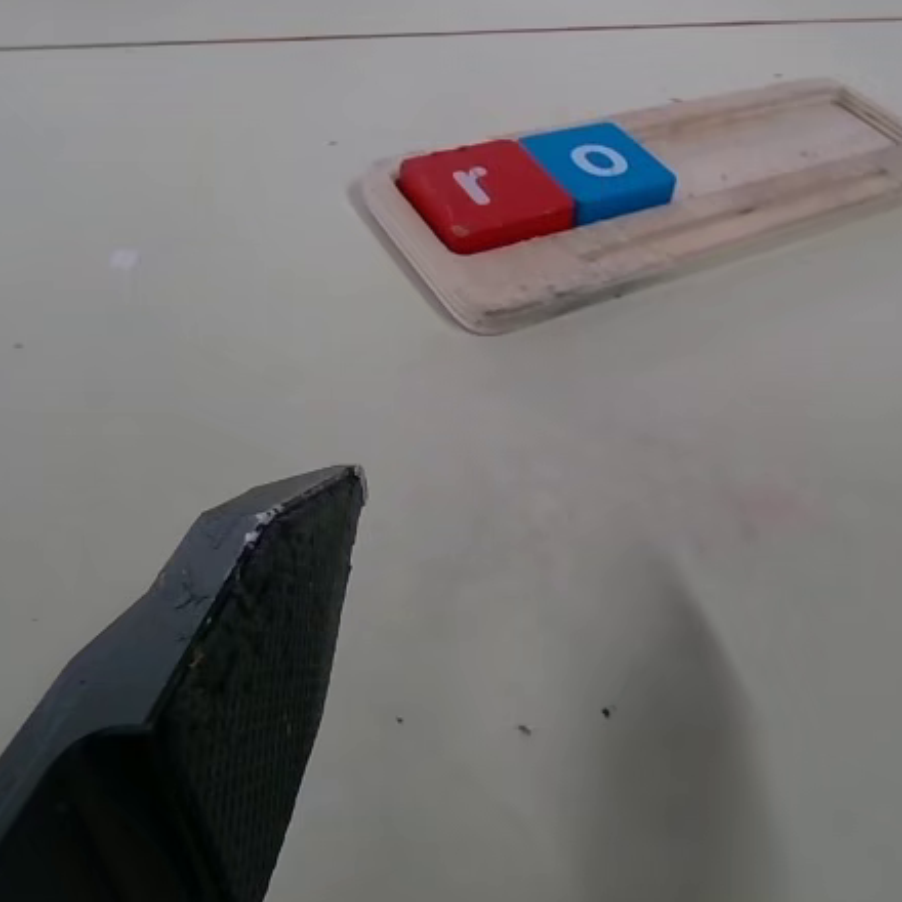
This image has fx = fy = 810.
quick one: does the wooden tray at column 775, row 162 move right or left to get to the glossy red square block at column 482, row 197?
left
Is the glossy red square block at column 482, row 197 too wide to fit between the fingers when they open to 7 centimeters? (yes/no)
no
